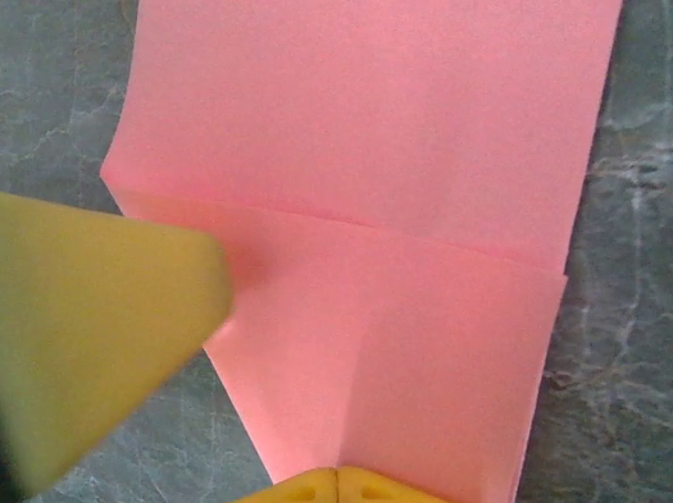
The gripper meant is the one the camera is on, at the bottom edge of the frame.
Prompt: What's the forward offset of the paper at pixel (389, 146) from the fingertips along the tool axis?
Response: Close to 1.7 centimetres.

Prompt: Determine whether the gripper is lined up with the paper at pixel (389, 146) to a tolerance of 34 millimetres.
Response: No

